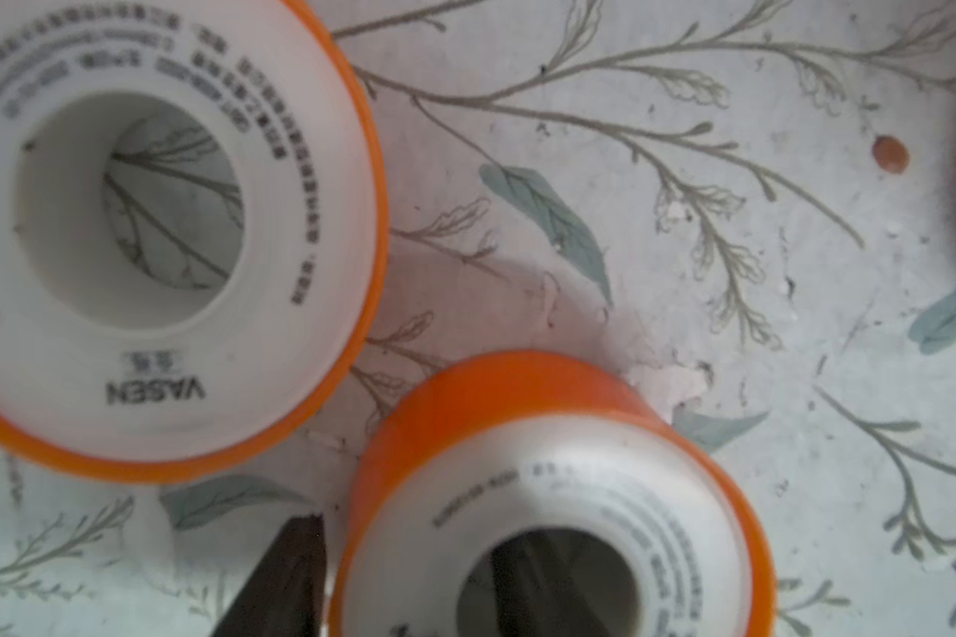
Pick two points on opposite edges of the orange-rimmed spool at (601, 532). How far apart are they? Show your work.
Real size ≈ 6.6 cm
Edge pixels: (348, 532), (764, 532)
Apparent size = 764 - 348 = 416 px
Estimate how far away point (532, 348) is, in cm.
10.0
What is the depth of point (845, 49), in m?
0.10
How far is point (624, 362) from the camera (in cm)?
10.1
